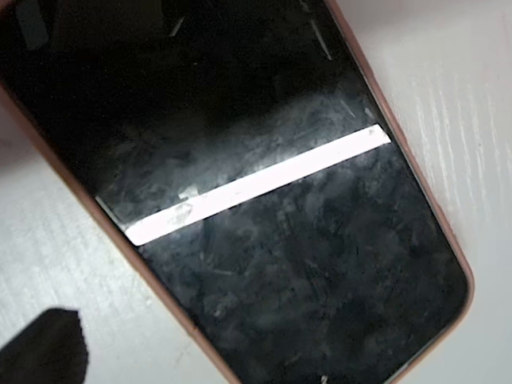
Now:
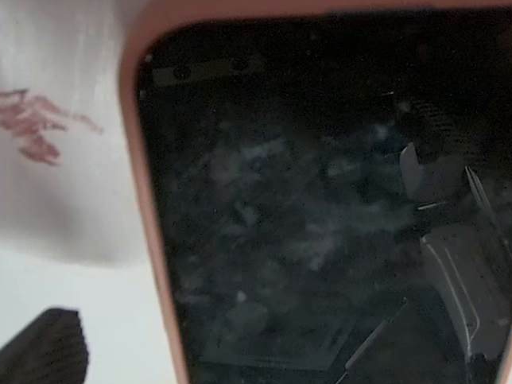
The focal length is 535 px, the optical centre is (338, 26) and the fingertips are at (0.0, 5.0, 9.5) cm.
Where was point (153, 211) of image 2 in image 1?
[80, 187]
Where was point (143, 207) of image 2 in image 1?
[71, 185]
